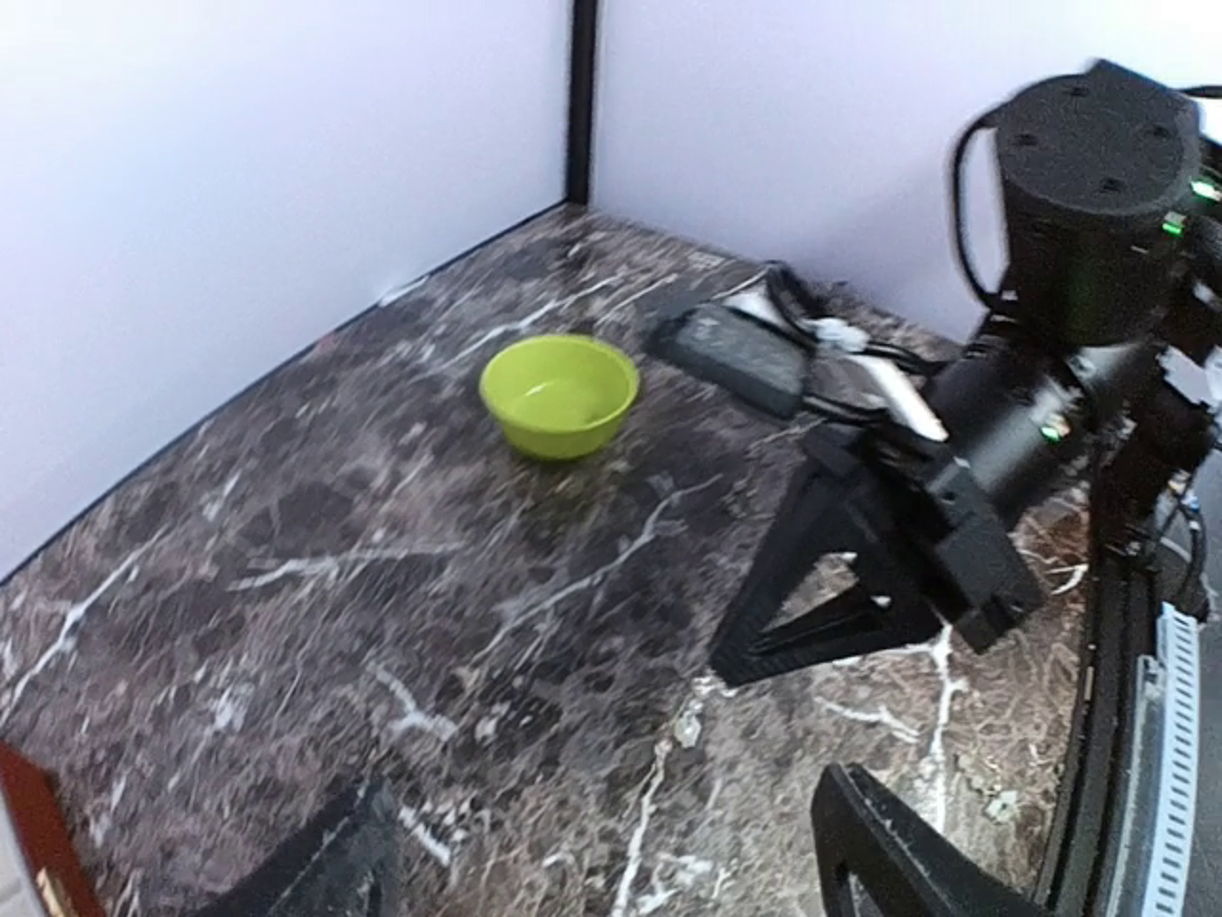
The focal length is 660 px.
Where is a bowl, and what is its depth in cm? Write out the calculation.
Position in the image: (558, 392)
Endpoints: (482, 397), (634, 397)
Apparent size = 634 - 482 = 152 px
True size: about 11.1 cm
Distance = focal length * true size / apparent size = 660 * 11.1 / 152 = 48.2 cm
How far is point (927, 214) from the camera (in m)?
0.661
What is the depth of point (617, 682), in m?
0.365
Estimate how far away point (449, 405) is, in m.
0.534
